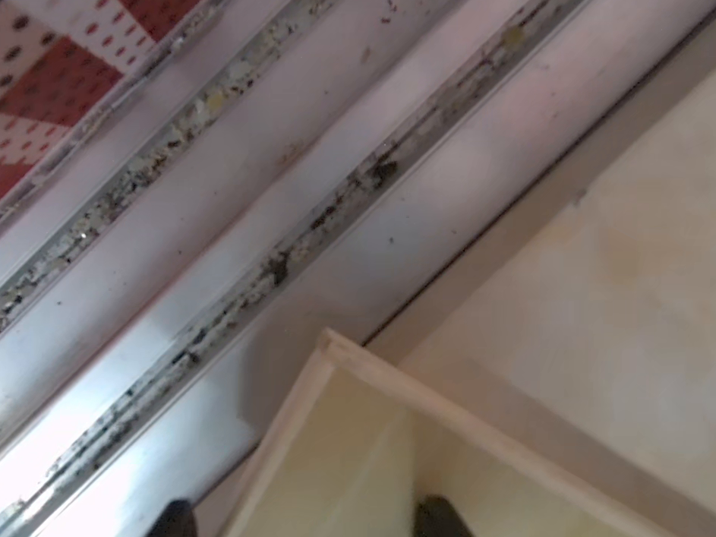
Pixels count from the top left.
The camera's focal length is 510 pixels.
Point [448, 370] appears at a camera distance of 10cm.
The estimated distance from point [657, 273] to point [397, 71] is 7cm.
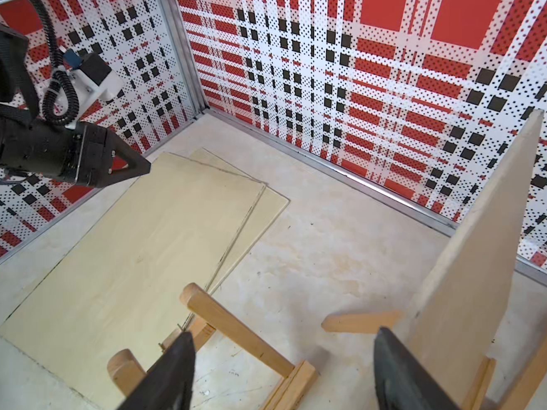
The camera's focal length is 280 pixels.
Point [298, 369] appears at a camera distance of 39cm.
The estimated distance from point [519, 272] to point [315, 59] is 54cm.
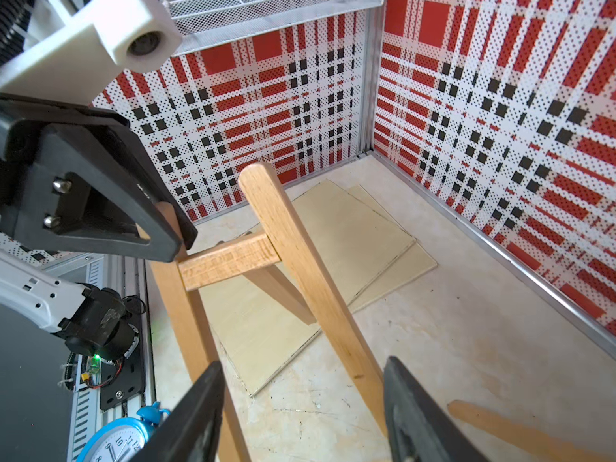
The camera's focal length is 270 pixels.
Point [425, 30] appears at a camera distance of 58cm.
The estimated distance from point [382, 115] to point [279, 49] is 36cm.
